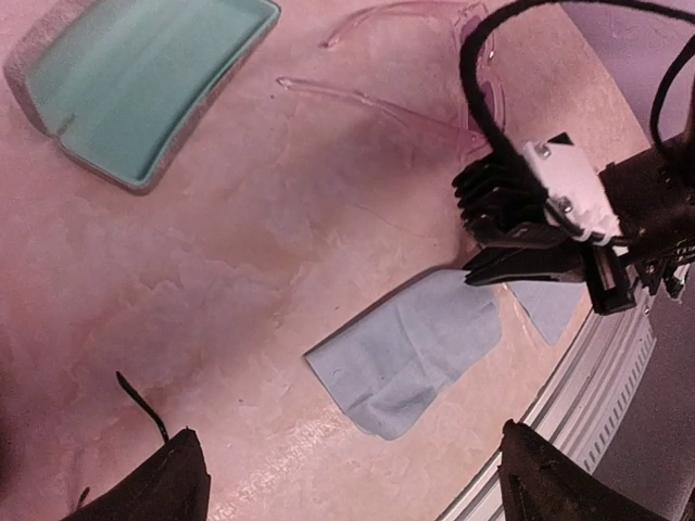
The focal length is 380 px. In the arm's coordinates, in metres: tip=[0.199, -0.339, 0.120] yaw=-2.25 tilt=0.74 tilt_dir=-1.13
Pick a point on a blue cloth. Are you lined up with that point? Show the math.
Blue cloth: pixel (414, 347)
Going straight down, the gripper lands at: (275, 394)
Error right in the image ≈ 0.087 m
Error up in the image ≈ 0.024 m
Image right, in the arm's axes = (cos(yaw), sin(yaw)) = (cos(-2.25), sin(-2.25)) = (-0.628, -0.778)
Image up, in the arm's axes = (-sin(yaw), cos(yaw)) = (0.778, -0.628)
Move = error right · image right + error up · image up = 0.087 · (-0.628, -0.778) + 0.024 · (0.778, -0.628) = (-0.036, -0.083) m
Goal = tip + move = (0.199, -0.339) + (-0.036, -0.083) = (0.163, -0.422) m
Distance to move = √((-0.036)² + (-0.083)²) = 0.090 m
Lined up (within 0.02 m)? 0.090 ≥ 0.02, so no
